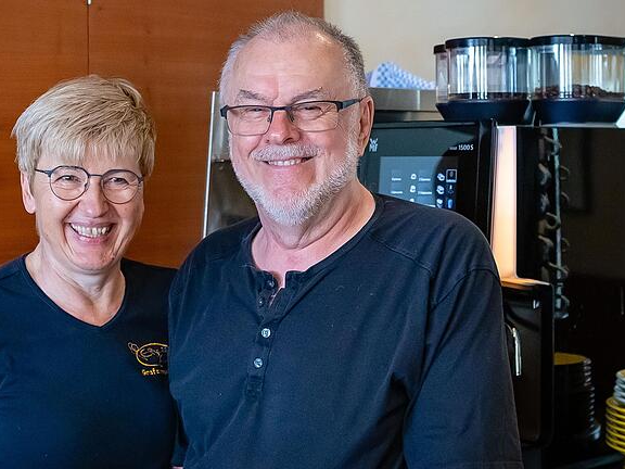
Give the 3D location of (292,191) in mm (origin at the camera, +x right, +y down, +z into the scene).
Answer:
(-28, -59, 1481)

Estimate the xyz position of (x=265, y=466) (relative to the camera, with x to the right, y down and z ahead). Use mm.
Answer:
(-63, 308, 1419)

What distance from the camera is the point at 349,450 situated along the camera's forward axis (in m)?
1.38

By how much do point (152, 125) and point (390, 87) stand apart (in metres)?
0.87

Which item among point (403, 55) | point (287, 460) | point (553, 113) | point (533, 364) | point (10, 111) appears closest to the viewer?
point (287, 460)

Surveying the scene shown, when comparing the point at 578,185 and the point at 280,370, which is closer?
the point at 280,370

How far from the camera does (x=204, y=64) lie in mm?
2777

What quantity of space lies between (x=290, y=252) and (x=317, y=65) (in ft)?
0.89

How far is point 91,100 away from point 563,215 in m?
0.86

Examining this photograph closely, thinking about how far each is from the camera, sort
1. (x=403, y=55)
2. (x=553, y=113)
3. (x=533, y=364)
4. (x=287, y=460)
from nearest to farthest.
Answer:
1. (x=287, y=460)
2. (x=533, y=364)
3. (x=553, y=113)
4. (x=403, y=55)

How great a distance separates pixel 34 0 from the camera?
248cm

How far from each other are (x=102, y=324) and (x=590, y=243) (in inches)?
35.5

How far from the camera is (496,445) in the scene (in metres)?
1.36

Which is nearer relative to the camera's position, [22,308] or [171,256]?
[22,308]

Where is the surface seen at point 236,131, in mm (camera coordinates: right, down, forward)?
(-109, -147, 1530)

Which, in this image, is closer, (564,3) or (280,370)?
(280,370)

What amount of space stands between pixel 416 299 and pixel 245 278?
289 millimetres

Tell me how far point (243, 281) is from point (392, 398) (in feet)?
1.01

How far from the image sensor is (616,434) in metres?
1.89

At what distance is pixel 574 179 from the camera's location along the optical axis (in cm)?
195

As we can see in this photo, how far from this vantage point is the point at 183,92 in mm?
2737

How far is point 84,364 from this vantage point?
1.68 metres

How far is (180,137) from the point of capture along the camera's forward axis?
108 inches
